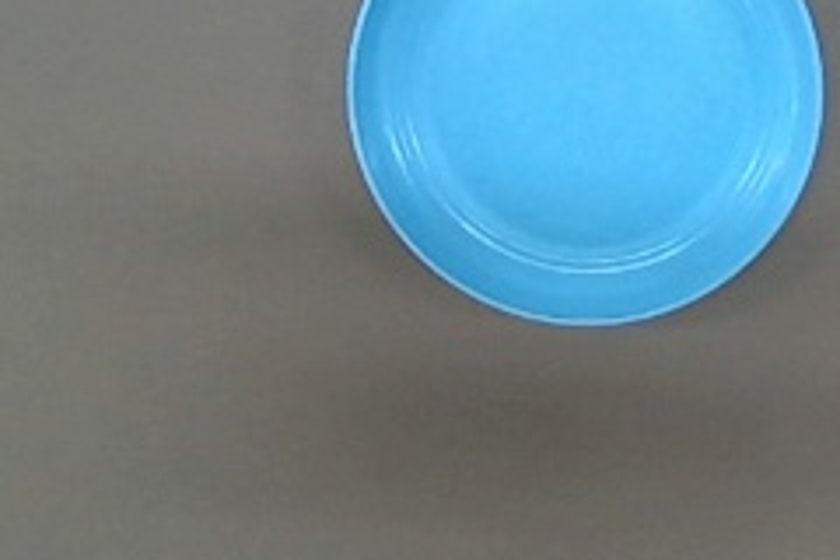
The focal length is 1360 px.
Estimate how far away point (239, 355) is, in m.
0.611
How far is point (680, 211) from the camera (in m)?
0.590
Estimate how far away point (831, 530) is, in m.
0.627
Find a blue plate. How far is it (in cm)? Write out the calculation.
Pixel: (589, 85)
Edges: (351, 91), (820, 91)
Size in pixels = 820 − 351 = 469 px
Real size ≈ 19.5 cm
Depth = focal length × real size ÷ size in pixels = 1360 × 19.5 ÷ 469 = 56.5 cm
